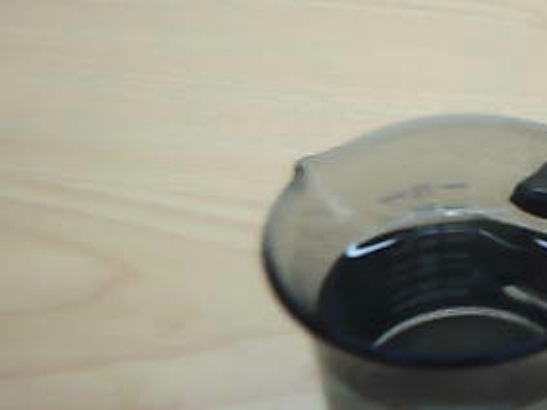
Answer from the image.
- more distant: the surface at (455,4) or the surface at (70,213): The surface at (455,4).
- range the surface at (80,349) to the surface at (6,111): 5in.
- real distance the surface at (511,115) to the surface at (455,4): 3in.
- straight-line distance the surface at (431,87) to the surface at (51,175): 5in.
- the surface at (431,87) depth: 11in.
